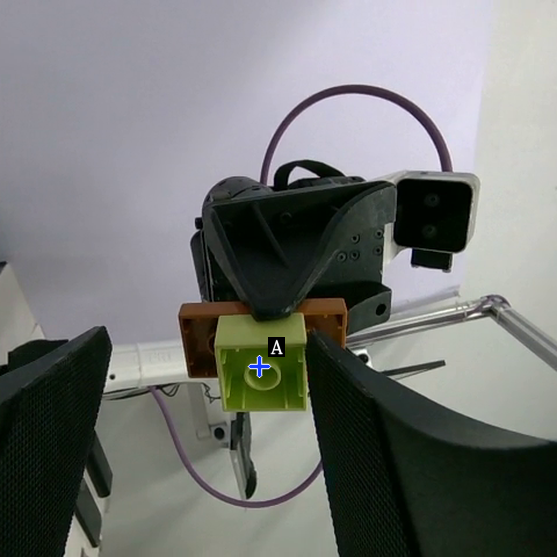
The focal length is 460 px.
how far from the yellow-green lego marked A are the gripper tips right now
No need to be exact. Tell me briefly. Distance is 28 millimetres.
